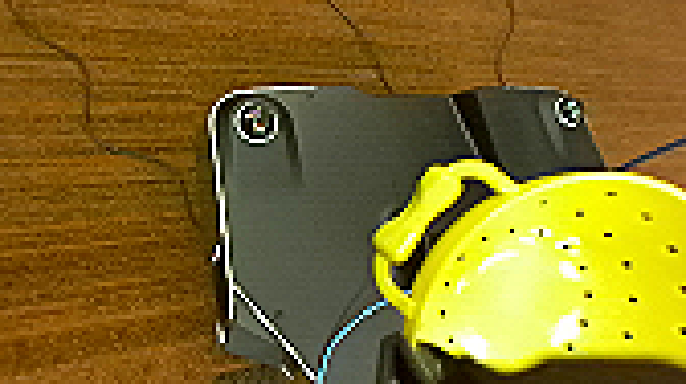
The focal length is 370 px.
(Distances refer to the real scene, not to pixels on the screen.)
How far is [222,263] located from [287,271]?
7.4 cm

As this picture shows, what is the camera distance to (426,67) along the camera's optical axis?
0.77m

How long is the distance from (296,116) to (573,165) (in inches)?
18.27

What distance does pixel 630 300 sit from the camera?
0.431ft

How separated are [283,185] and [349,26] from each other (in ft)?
1.63

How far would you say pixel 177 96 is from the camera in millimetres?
621

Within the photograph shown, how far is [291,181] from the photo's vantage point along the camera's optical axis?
18.28 inches

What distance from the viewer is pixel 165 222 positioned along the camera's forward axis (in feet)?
1.75

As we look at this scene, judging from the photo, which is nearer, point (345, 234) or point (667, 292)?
point (667, 292)

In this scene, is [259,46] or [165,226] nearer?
[165,226]

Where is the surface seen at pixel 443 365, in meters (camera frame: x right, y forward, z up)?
(0.032, 0.117, -0.055)

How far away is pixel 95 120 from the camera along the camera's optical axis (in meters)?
0.62

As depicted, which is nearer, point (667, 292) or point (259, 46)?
point (667, 292)

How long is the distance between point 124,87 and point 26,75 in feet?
0.59

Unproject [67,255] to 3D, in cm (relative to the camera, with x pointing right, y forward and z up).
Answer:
(-42.9, 57.6, -9.8)

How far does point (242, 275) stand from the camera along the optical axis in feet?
1.34

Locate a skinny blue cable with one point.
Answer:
(345, 328)

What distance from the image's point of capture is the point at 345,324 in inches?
16.28
